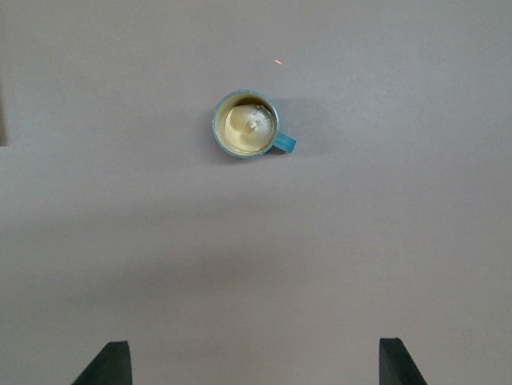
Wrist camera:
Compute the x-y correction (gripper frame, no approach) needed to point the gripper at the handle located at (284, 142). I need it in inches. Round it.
You'd move 1in to the right and 3in up.
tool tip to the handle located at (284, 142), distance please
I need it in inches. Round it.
Distance is 16in.
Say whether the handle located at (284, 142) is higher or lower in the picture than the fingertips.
The handle located at (284, 142) is higher in the picture.
